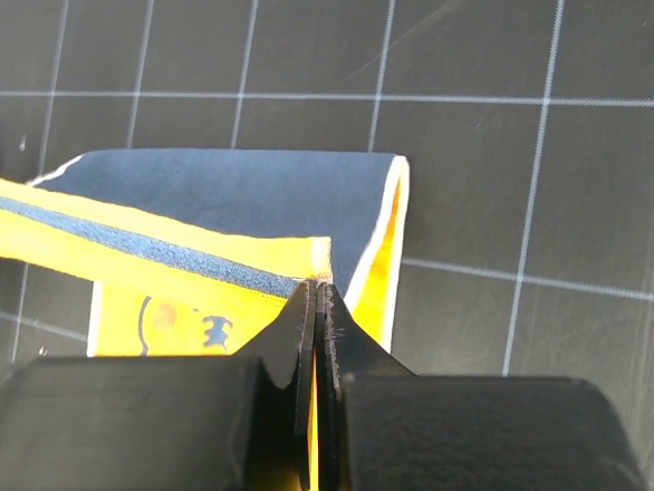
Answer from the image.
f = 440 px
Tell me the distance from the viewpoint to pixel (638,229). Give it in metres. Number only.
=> 0.242
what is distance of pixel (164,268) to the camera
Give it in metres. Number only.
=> 0.178
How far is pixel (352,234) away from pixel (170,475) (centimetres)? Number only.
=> 26.3
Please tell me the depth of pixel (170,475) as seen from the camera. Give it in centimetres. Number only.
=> 2.9
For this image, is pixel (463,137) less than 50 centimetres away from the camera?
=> Yes
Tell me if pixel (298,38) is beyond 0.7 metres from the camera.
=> No
